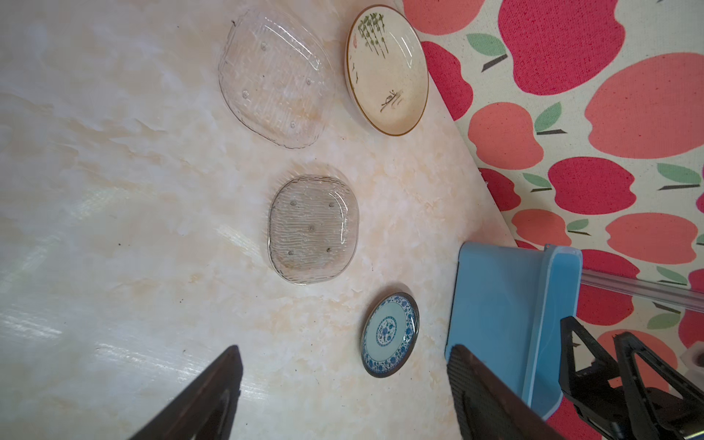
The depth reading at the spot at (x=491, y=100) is 49 cm.
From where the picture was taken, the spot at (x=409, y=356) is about 50 cm away.
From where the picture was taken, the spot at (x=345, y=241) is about 40 cm away.
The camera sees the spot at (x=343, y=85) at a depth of 38 cm.
